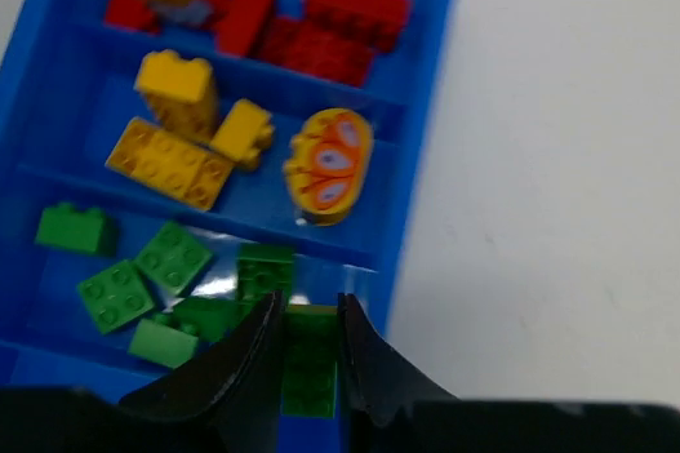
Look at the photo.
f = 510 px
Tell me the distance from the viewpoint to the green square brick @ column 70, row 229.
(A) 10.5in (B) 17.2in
A

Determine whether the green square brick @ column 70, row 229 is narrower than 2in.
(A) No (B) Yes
B

